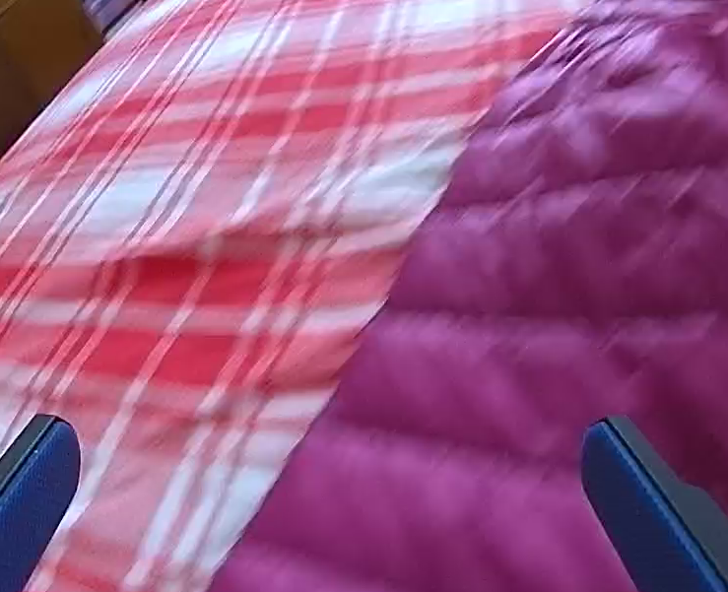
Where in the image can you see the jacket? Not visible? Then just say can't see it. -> (716,306)
